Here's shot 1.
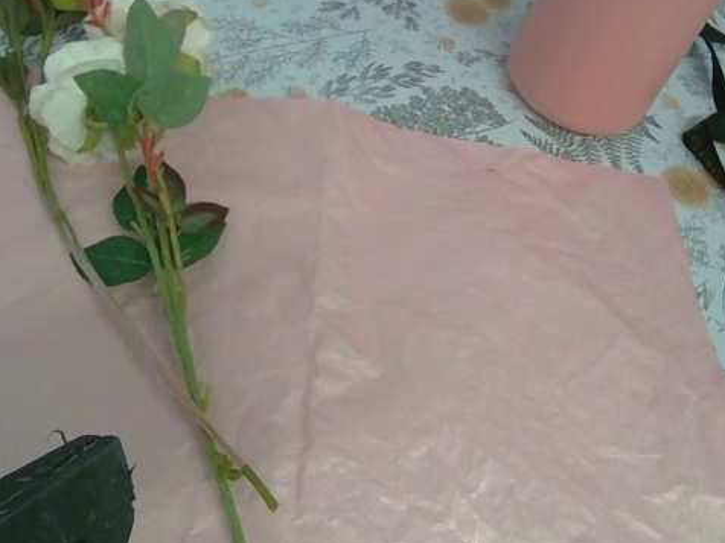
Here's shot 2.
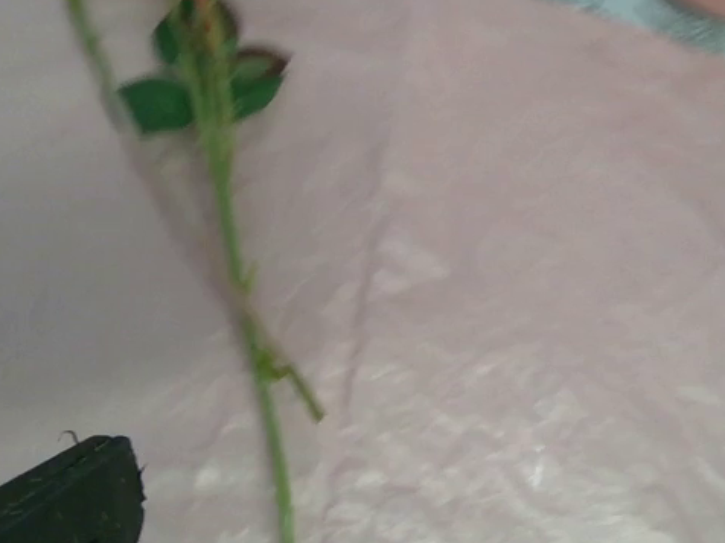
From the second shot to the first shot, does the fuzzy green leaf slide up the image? no
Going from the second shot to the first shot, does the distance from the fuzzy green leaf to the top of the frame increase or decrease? increase
